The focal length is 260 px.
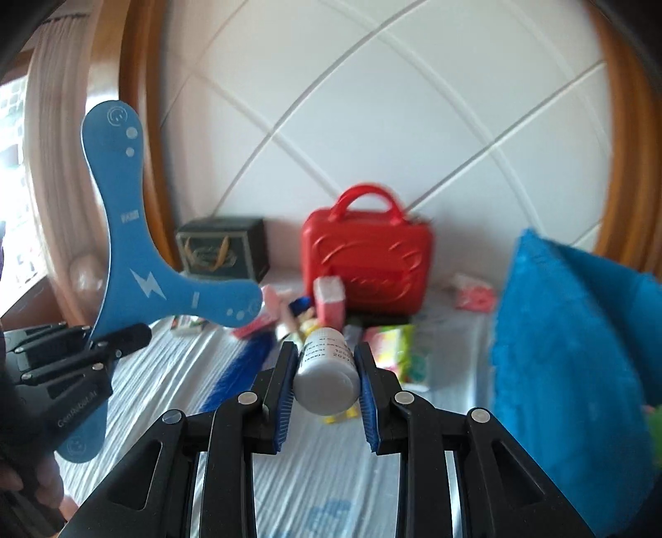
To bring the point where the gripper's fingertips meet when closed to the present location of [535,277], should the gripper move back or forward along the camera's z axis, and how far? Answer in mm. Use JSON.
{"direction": "forward", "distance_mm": 127}

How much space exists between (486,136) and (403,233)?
0.374 m

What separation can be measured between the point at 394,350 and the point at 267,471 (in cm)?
30.3

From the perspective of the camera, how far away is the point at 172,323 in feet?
1.842

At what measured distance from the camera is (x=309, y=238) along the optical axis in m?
0.540

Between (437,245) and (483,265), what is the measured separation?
16.4 centimetres

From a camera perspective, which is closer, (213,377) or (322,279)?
(213,377)

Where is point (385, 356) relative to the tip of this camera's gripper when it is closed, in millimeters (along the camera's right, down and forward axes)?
(104, 99, 311)

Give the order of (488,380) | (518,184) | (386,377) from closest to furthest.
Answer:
1. (386,377)
2. (488,380)
3. (518,184)

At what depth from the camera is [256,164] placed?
680 millimetres

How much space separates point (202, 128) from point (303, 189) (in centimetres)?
41.0

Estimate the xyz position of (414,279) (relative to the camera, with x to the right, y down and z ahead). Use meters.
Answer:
(0.192, -0.004, 0.539)

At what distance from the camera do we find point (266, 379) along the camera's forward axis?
9.1 cm

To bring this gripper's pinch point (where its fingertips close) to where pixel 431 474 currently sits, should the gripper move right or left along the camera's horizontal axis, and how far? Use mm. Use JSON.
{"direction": "right", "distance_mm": 24}

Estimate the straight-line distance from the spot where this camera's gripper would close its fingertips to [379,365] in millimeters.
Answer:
336

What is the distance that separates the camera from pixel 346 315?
579mm

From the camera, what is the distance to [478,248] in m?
0.641

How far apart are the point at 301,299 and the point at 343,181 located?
33.8 cm

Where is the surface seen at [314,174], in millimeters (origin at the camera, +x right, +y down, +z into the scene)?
(-36, -293, 660)

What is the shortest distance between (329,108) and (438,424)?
69.6 cm

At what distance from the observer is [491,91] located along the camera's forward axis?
41.3 cm

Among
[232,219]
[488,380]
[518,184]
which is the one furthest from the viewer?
[232,219]

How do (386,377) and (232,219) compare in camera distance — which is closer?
(386,377)

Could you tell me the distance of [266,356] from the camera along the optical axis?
507mm

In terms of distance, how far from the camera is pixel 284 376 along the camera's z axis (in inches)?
3.61

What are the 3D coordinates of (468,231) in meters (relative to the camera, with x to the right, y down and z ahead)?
(0.393, -0.140, 0.629)

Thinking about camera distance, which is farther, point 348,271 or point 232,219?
point 232,219
